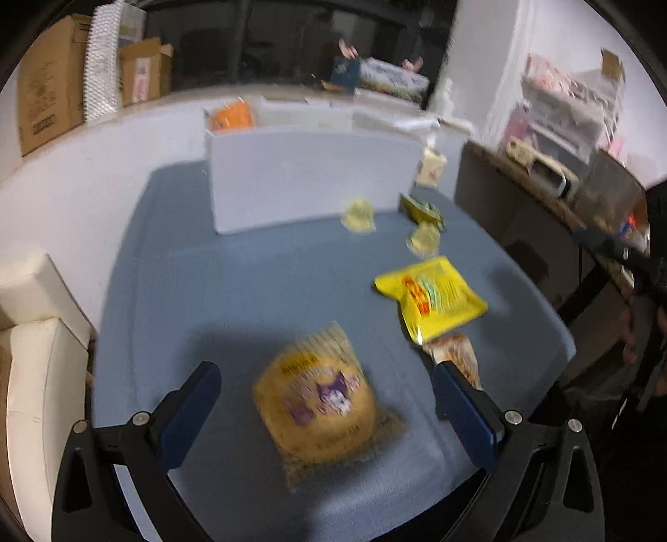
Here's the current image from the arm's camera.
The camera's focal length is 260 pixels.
Q: So how far away from us is the spot at pixel (283, 126) in this picture?
A: 0.378m
Q: So how far away from us is the spot at pixel (118, 226) in this picture?
A: 0.425m
Q: So how far away from us is the spot at pixel (137, 289) in this picture?
A: 0.197m
Q: So how far away from us is the spot at pixel (412, 482) in this picture?
A: 0.133m
Q: So how far away from us is the spot at pixel (214, 390) in this picture?
A: 0.094m
Q: So how far away from us is the spot at pixel (146, 118) in this picture?
A: 0.306m
Q: Using depth, how far is the spot at pixel (146, 118) from the spot at pixel (412, 482)?
A: 0.627m
Q: camera to the spot at pixel (186, 289) distance pls
A: 0.211m
